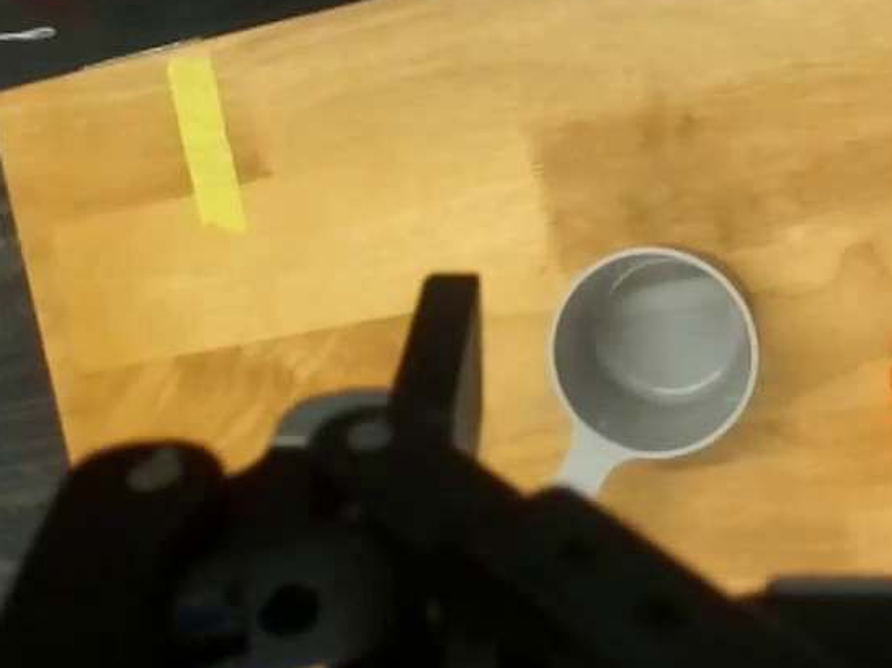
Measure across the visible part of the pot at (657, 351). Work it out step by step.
True size ≈ 9.5 cm
Edges: (643, 247), (662, 460)
Apparent size = sqrt((662 - 643)^2 + (460 - 247)^2) = 214 px
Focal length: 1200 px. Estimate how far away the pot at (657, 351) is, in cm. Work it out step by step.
Depth = focal length * true size / apparent size = 1200 * 9.5 / 214 = 53.3 cm
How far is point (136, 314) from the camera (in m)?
0.61
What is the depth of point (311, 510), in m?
0.11
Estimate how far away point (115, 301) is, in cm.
60.8
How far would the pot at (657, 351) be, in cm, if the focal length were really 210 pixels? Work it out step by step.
Depth = focal length * true size / apparent size = 210 * 9.5 / 214 = 9.3 cm
